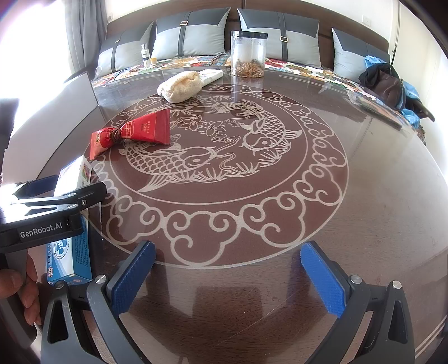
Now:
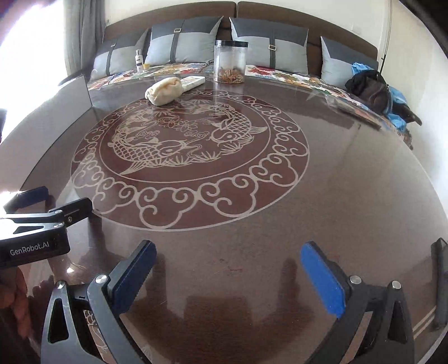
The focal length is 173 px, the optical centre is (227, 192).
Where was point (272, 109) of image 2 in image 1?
[301, 108]
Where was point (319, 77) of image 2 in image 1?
[332, 69]
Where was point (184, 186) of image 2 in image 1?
[222, 210]
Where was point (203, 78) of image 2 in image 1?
[220, 72]
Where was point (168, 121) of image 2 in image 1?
[189, 122]
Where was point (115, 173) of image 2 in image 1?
[132, 190]
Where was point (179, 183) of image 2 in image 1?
[215, 205]
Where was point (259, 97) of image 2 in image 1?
[285, 94]
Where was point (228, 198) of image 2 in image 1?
[275, 223]
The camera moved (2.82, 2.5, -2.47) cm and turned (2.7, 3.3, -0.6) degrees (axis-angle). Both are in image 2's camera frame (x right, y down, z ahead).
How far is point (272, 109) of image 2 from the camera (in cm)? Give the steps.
In image 1: (301, 108)
Lens distortion: too large to triangulate
Depth by eye ≈ 28.0 cm
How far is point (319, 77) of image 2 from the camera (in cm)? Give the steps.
In image 1: (332, 69)
Lens distortion: too large to triangulate
Depth by eye ≈ 97.9 cm
